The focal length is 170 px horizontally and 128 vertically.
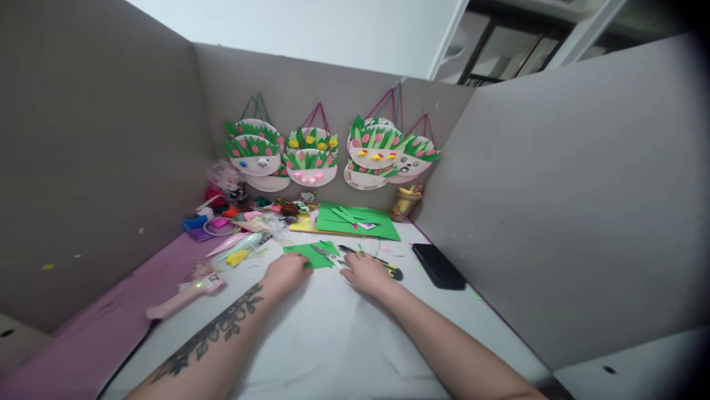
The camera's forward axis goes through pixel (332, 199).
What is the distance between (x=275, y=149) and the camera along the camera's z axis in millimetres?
553

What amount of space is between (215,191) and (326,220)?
1.291 ft

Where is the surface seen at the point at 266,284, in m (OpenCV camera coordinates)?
(-0.116, 0.198, 0.307)

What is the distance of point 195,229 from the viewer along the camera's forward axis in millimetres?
494

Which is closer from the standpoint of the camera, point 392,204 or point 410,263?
point 410,263

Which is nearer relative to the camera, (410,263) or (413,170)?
(410,263)

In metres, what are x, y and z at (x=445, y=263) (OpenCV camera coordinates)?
(0.329, 0.244, 0.506)

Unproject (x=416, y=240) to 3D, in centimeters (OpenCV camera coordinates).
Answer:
(29.2, 18.5, 60.9)

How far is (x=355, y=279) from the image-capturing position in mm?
366

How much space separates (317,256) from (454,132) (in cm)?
67.4

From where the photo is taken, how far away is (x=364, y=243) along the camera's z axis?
55.5 centimetres

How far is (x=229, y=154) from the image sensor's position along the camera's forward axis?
0.577 metres

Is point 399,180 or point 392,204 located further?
point 392,204

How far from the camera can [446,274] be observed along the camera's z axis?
0.464m

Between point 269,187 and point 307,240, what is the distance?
0.313m

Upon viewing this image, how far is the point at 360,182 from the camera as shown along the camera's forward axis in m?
0.632

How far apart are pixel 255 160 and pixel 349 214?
412 mm

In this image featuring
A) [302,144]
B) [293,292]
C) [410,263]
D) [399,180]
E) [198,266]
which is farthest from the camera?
[399,180]

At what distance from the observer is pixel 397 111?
0.501 m

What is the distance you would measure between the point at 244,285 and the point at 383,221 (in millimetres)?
502

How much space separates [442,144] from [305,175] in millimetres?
490

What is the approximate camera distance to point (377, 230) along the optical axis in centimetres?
61.3

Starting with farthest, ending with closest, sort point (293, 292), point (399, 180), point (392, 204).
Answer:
point (392, 204) → point (399, 180) → point (293, 292)
